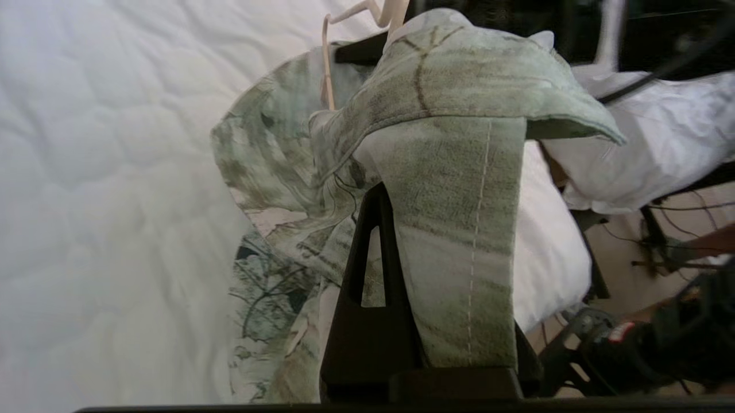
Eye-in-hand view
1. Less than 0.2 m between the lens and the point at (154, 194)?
no
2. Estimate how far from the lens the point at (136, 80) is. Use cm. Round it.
roughly 40 cm
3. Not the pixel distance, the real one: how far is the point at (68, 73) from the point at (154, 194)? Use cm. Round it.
roughly 15 cm
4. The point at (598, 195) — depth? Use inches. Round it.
roughly 42 in
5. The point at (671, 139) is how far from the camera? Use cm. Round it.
roughly 92 cm
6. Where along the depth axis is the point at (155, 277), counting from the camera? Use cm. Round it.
roughly 37 cm
